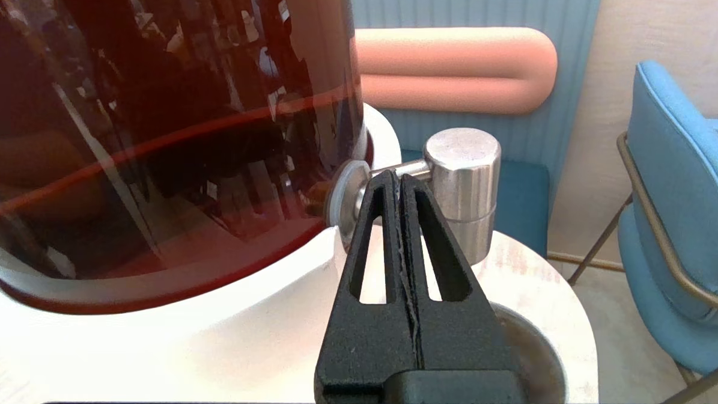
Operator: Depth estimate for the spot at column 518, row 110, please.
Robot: ~41.0 in
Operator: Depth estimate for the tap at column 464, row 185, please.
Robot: ~4.7 in
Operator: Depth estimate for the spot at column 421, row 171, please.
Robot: ~5.1 in
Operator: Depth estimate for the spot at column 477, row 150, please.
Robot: ~4.8 in
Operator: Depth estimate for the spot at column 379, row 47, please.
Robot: ~42.4 in
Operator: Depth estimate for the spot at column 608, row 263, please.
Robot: ~52.0 in
